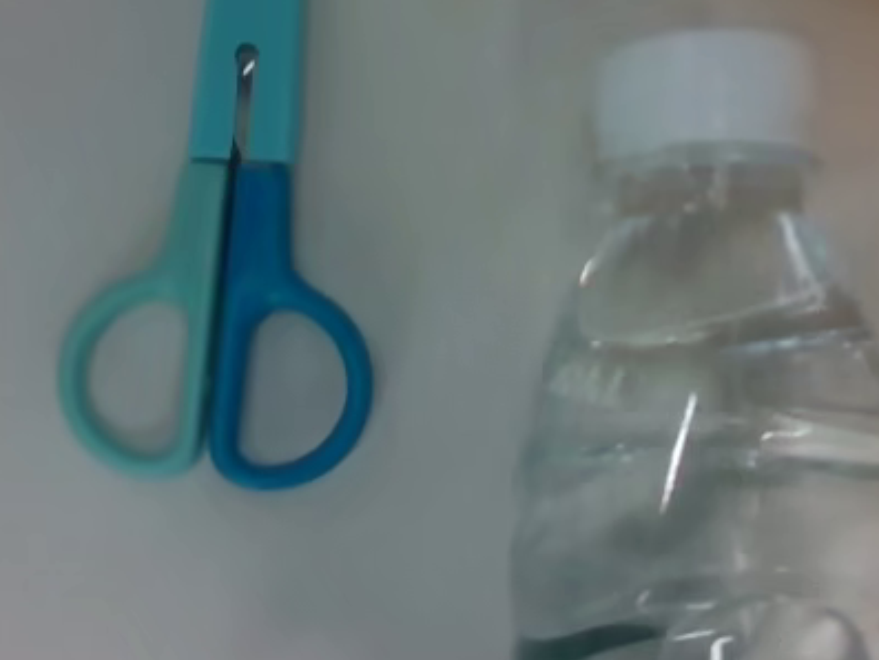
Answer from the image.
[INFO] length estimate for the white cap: 3 cm
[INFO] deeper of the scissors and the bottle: The scissors
